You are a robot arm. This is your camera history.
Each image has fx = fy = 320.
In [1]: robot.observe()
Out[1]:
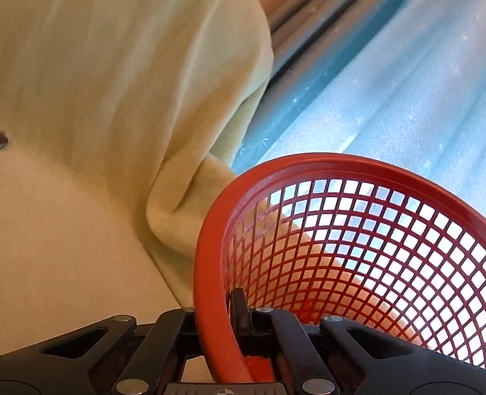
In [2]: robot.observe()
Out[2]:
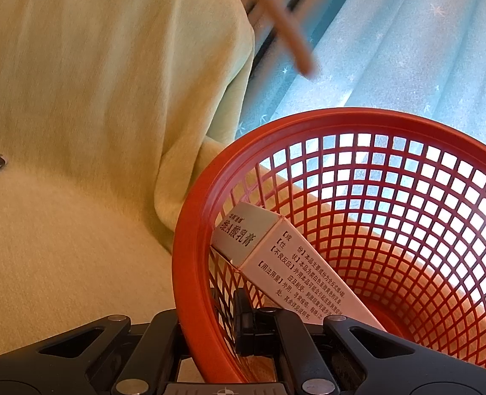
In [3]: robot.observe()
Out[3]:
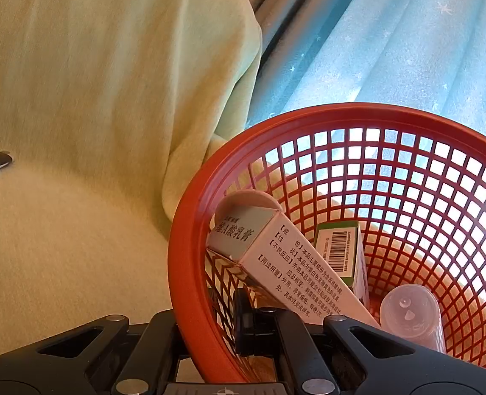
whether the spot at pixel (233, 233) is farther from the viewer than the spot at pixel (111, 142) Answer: Nope
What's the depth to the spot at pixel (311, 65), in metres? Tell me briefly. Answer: Depth: 0.541 m.
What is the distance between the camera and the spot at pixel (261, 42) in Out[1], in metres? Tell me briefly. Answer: Maybe 0.461 m.
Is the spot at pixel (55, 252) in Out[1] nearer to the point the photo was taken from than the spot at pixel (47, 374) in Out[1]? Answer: Nope
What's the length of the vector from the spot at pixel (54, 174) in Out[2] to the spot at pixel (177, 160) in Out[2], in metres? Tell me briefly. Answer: Just about 0.182 m.
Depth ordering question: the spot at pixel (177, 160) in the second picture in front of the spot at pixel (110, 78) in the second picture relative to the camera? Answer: Nope
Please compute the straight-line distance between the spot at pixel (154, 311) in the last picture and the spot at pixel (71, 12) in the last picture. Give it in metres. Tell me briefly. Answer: ~0.369 m
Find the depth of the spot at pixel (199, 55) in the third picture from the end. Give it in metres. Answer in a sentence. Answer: The depth is 0.407 m.
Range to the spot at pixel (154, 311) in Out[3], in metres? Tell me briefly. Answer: Around 0.250 m.
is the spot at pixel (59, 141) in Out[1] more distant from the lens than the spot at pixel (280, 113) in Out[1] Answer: Nope
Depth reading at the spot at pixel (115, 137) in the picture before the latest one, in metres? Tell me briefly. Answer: Roughly 0.410 m from the viewpoint.
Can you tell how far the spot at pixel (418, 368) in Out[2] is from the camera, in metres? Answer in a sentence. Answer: I'd say 0.058 m.
